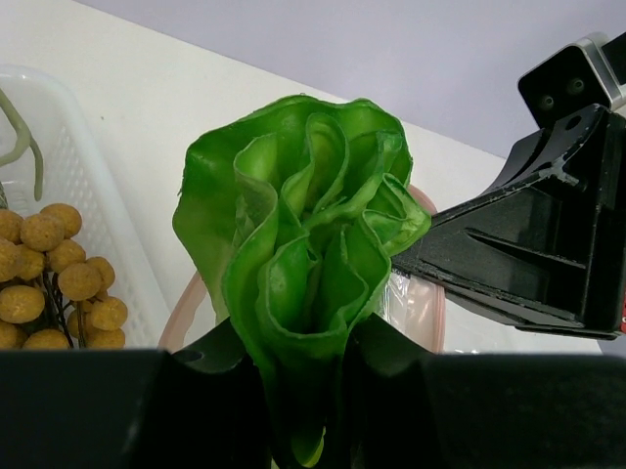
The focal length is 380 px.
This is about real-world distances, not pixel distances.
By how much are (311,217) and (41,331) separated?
0.23 meters

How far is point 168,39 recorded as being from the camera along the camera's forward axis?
20.90 inches

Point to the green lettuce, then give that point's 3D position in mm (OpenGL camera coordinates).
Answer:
[305, 220], at (-2, 5, -102)

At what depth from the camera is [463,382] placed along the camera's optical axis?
1.26 inches

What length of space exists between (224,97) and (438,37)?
0.34m

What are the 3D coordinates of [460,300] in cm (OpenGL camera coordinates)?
(6.5, -2.8, -16.9)

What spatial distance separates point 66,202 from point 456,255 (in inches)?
12.32

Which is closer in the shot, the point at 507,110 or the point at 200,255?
the point at 200,255

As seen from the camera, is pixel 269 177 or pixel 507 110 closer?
pixel 269 177

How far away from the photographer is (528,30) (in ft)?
1.92

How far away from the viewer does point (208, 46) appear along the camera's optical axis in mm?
556

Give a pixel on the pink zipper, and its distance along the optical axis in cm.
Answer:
[437, 311], 15.5 cm

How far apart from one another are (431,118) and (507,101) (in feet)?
0.46

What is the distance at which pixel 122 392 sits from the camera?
31 millimetres

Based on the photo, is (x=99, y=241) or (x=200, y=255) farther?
(x=99, y=241)

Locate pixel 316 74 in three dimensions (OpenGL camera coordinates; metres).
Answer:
(0.003, 0.266, -0.619)

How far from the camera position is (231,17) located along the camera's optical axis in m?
0.52

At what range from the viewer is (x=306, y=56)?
0.59 metres

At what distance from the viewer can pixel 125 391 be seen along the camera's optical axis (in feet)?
0.10
